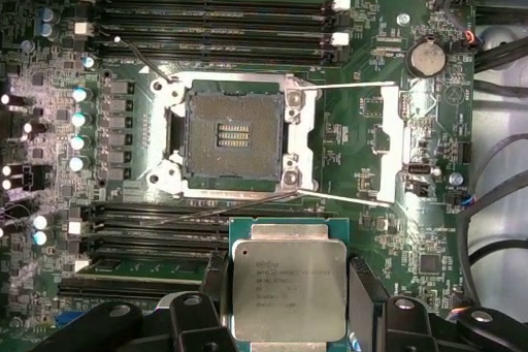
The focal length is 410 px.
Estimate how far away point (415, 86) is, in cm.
24.6
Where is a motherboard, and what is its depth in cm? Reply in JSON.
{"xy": [423, 226], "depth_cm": 24.6}
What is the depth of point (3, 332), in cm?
23.1
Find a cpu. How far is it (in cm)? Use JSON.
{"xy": [287, 298], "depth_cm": 15.4}
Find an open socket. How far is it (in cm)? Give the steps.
Pixel: (231, 133)
Edges: (151, 134), (307, 137)
Size in pixels = sqrt((307 - 151)**2 + (137 - 134)**2) = 156 px
True size ~ 9.4 cm
Distance = focal length * true size / size in pixels = 410 * 9.4 / 156 = 24.7 cm
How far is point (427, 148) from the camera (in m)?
0.246
